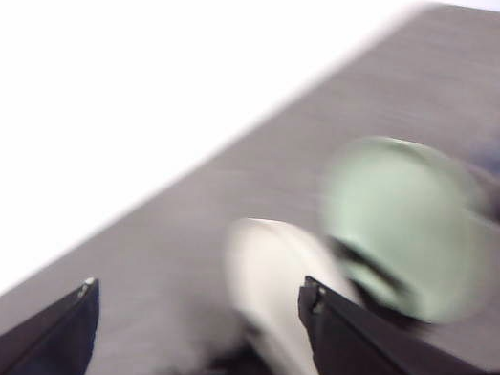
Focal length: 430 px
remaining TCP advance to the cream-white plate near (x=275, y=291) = 33.7 cm
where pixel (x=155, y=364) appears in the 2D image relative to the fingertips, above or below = below
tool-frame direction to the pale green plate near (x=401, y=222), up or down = down
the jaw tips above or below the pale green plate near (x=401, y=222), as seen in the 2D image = below
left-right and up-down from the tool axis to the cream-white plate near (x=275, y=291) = 8.9 cm right, 20.9 cm down
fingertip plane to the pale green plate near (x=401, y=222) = 35.9 cm
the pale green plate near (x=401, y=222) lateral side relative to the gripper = right
